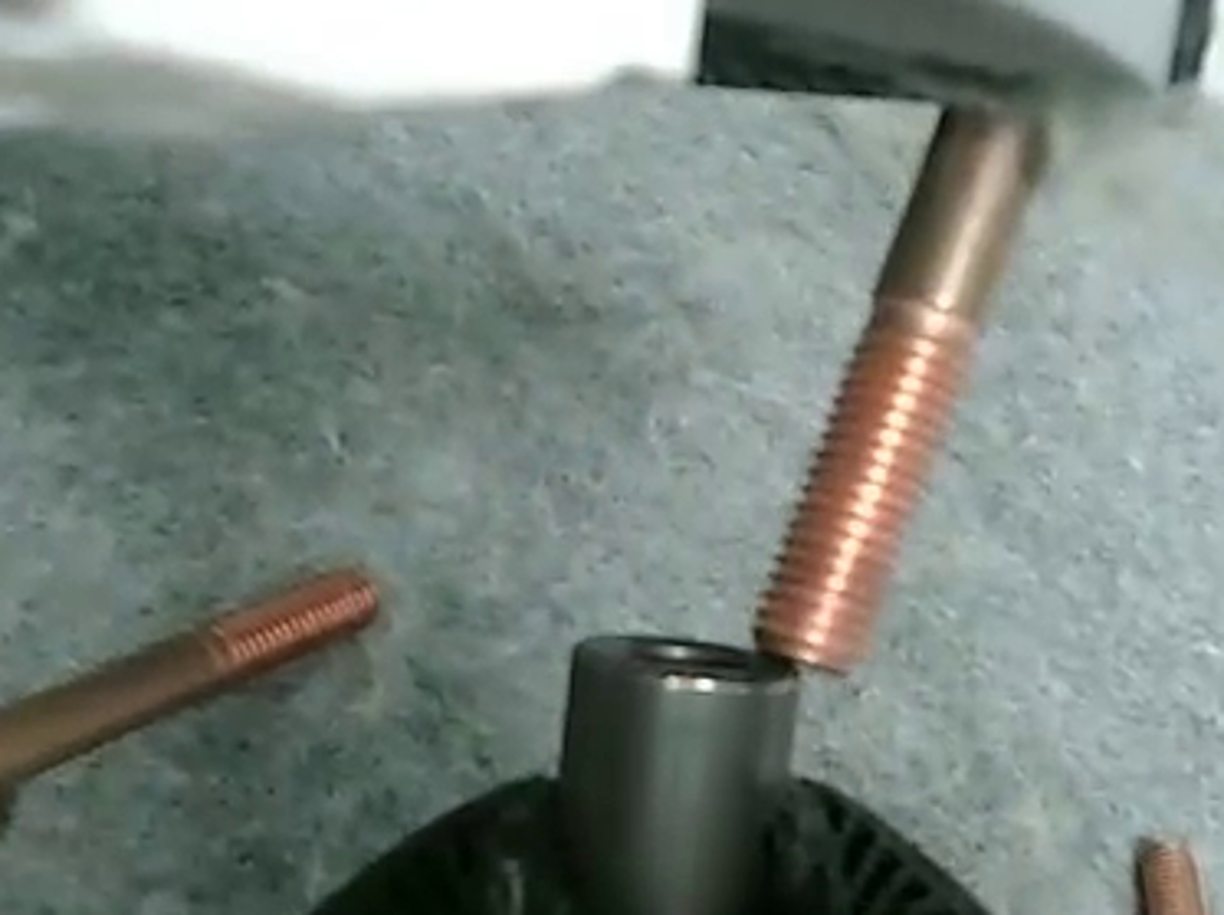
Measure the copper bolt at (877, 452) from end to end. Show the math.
Actual size: about 4.4 cm
Opposite edges: (802, 660), (999, 117)
Size in the image = sqrt((999 - 802)^2 + (660 - 117)^2) = 578 px
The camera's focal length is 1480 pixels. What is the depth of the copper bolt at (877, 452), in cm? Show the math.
Distance from the camera = focal length * actual size / size in the image = 1480 * 4.4 / 578 = 11.3 cm
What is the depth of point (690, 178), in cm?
34.4
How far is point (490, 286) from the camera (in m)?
0.292
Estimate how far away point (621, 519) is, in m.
0.263
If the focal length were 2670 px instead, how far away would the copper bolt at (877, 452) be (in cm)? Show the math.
Distance from the camera = focal length * actual size / size in the image = 2670 * 4.4 / 578 = 20.3 cm
